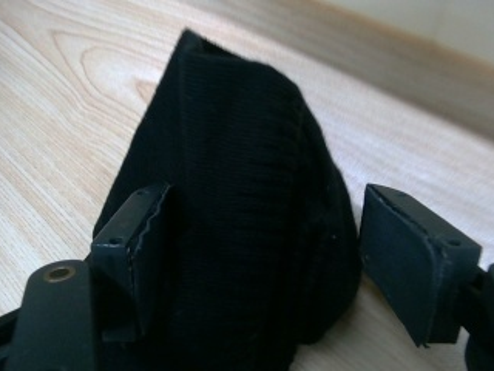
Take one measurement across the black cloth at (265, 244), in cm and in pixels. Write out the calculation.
Physical span: about 8.6 cm
Endpoints: (116, 179), (356, 285)
Span in pixels = sqrt((356 - 116)^2 + (285 - 179)^2) = 262 px
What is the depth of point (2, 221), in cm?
16.2
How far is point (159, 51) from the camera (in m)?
0.16
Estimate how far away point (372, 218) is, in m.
0.09
